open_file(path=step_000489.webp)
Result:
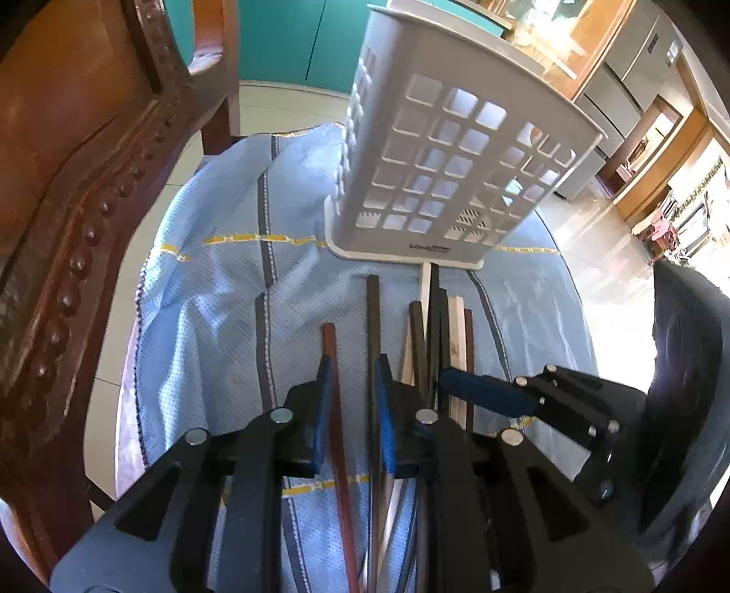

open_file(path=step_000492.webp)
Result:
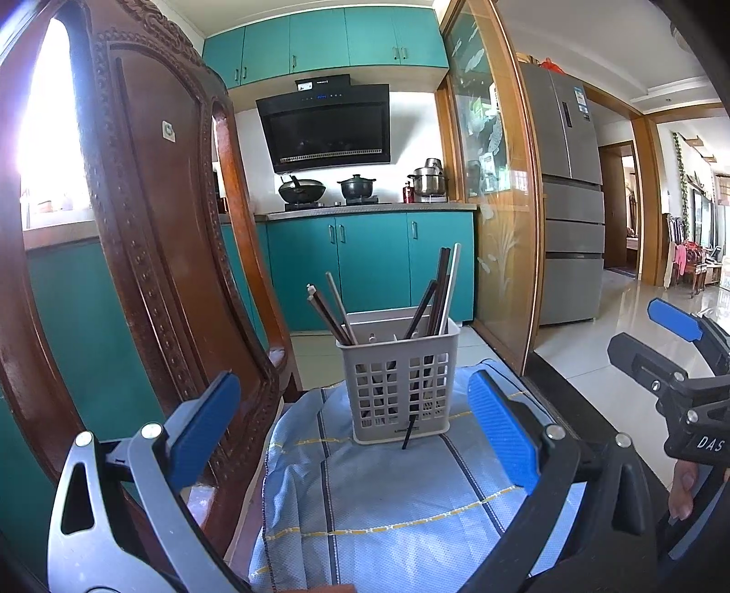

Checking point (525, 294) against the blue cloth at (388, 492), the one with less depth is the blue cloth at (388, 492).
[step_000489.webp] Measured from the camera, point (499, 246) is 26.3 cm away.
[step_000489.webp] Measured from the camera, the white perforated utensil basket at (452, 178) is 14.4 cm away.
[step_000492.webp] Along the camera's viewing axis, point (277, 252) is 159.6 cm out.
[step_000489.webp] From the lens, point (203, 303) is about 15.1 cm away.
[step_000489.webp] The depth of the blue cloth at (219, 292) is 15.5 cm.
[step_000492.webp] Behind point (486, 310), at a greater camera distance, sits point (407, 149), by 37.0 cm.
